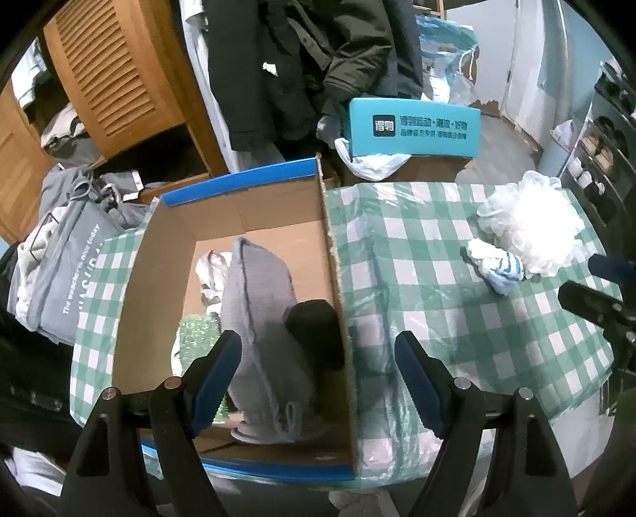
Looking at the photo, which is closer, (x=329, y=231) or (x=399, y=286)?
(x=329, y=231)

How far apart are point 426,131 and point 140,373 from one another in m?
0.67

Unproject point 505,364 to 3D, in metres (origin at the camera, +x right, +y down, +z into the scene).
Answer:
(0.235, 0.120, 0.219)

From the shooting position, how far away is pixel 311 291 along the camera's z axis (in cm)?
30.0

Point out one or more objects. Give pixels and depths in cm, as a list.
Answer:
- cardboard box [254,223]: 34.6 cm

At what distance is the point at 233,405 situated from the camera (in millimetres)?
192

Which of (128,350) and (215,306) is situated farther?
(215,306)

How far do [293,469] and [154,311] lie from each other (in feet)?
0.78

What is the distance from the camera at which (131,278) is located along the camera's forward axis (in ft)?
0.71

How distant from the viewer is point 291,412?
0.17 metres

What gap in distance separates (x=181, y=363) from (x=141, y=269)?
12.1cm

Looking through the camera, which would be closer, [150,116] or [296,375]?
[296,375]

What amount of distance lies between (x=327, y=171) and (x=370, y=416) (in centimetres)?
69.0

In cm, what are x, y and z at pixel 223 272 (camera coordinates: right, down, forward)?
(-11.2, 0.5, 27.9)

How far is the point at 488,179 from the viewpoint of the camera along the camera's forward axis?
0.88 m

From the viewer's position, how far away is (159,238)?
275 mm

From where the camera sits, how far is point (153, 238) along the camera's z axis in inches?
10.33

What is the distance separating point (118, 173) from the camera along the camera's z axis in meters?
0.67
